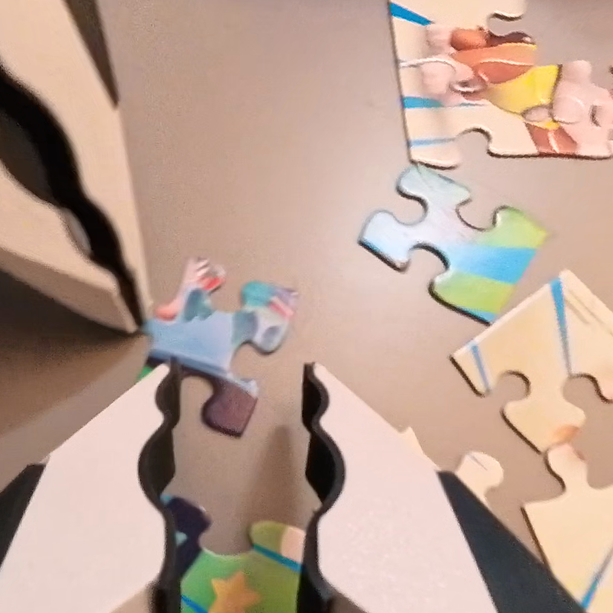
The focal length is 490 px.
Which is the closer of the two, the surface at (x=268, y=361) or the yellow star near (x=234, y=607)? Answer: The yellow star near (x=234, y=607).
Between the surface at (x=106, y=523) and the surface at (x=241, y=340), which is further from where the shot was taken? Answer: The surface at (x=241, y=340).
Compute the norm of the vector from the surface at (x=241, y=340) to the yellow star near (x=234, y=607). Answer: 92 mm.
